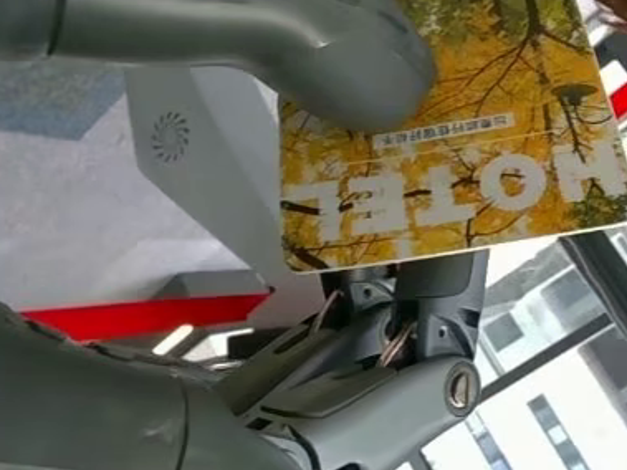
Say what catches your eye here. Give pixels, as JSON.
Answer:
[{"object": "hotel room key card", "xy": [457, 83]}]

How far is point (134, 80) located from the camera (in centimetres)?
136.6

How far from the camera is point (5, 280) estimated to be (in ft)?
8.576

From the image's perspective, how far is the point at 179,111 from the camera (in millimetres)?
1305

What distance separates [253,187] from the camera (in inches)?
47.20

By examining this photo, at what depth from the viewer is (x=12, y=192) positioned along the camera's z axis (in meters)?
2.183

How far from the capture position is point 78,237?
257.5 centimetres

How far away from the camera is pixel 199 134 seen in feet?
4.184
